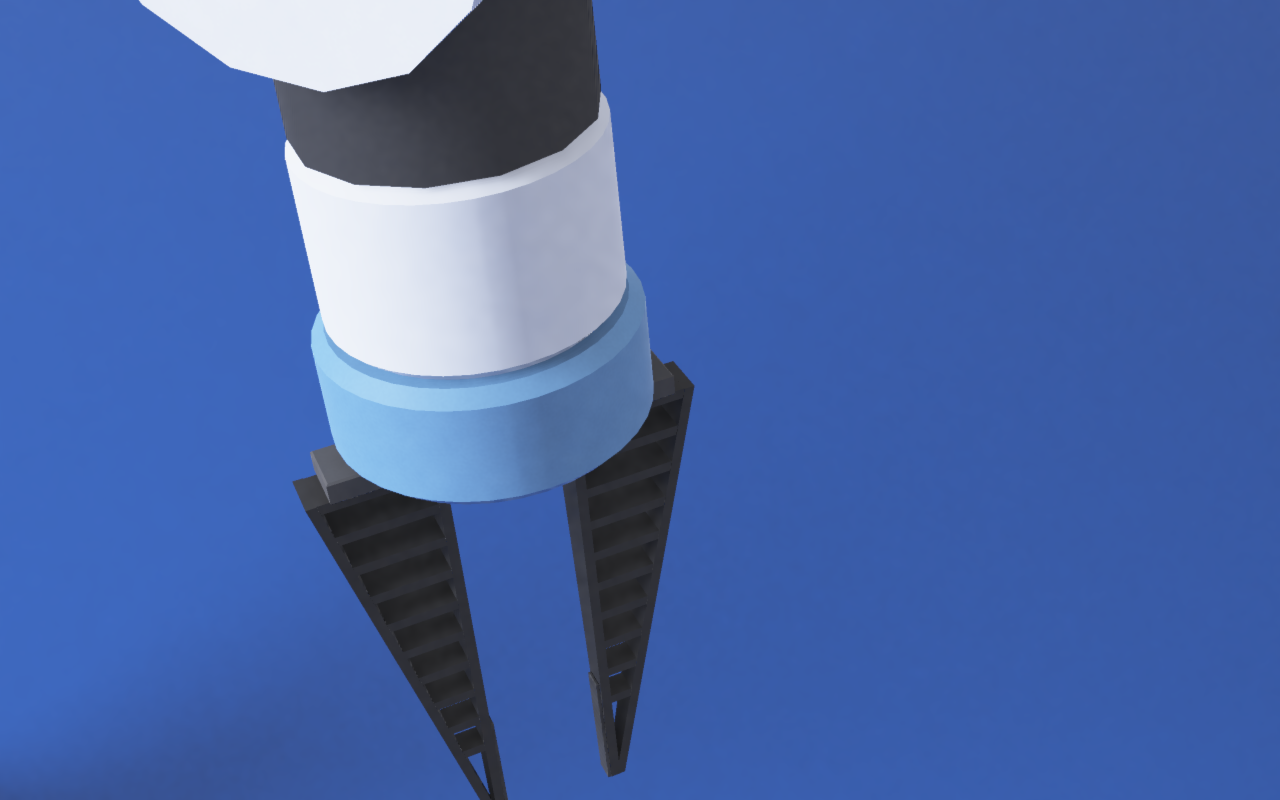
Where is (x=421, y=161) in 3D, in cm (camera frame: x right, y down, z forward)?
(-4.1, -4.5, 31.3)

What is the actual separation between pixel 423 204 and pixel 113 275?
0.834 meters

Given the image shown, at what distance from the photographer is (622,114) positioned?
1291 millimetres

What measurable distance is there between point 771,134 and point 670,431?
0.910 m

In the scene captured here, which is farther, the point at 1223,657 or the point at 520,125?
the point at 1223,657

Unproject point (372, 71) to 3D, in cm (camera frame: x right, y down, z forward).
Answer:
(-4.7, -5.7, 28.8)

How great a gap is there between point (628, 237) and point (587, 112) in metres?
0.838

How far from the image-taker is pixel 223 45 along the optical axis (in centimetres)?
29.7

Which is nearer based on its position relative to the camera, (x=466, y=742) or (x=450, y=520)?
(x=450, y=520)

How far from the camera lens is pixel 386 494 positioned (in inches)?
15.42

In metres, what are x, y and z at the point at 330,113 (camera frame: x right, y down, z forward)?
(-0.059, -0.054, 0.313)

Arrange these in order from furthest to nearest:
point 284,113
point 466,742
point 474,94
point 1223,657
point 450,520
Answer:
point 1223,657
point 466,742
point 450,520
point 284,113
point 474,94

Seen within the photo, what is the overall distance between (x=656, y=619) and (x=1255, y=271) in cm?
56.5

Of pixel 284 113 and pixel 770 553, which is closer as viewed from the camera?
pixel 284 113

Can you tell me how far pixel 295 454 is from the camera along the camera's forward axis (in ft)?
3.201

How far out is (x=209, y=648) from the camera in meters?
0.861

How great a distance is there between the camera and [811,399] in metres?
1.047

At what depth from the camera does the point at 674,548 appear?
940 millimetres

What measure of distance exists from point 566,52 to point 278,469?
685mm

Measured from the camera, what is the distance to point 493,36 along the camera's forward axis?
0.303m

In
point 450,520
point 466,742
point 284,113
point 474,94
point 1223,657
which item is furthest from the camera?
point 1223,657

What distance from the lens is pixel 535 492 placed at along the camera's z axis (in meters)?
0.356

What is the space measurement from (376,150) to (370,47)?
1.27 inches
